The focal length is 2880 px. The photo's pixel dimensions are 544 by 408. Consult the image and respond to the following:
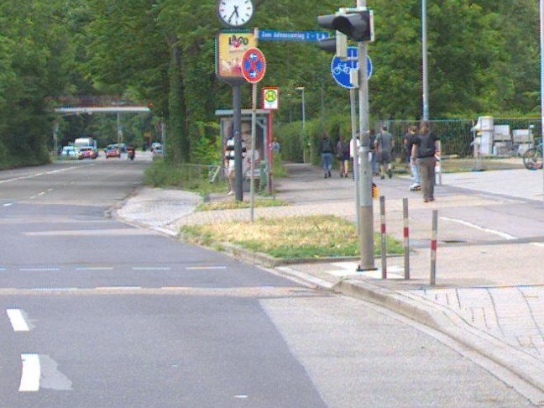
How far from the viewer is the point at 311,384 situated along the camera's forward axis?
1832 centimetres

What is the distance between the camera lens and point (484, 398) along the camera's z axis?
1732 centimetres

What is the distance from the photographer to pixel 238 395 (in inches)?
689

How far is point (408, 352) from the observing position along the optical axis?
21065 mm

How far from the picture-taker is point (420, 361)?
20.2 m

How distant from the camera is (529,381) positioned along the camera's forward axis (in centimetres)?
1852
